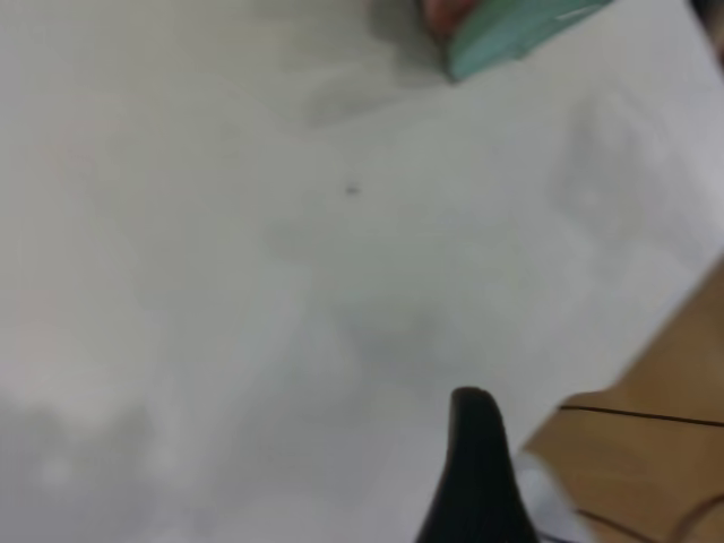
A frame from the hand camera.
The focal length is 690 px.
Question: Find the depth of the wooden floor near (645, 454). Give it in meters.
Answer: ~1.716 m

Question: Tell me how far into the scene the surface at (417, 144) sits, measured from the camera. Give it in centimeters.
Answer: ~54.0 cm

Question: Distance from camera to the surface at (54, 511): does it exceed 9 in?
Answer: Yes

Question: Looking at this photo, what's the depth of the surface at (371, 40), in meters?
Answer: ~0.531 m

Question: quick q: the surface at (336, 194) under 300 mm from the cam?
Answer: No

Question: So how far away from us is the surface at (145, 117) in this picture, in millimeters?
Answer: ~436 mm

